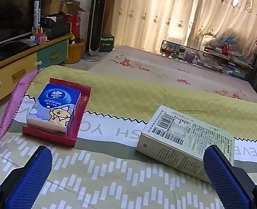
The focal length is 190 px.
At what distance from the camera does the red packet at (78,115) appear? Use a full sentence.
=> Relative to the camera, the red packet at (78,115) sits at a depth of 0.26 metres.
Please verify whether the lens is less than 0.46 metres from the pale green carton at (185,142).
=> Yes.
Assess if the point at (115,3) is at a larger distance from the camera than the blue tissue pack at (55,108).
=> Yes.
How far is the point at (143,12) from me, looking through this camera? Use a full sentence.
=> The depth of the point at (143,12) is 2.54 metres.
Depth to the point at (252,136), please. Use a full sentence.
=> From where the picture was taken, the point at (252,136) is about 0.29 metres away.
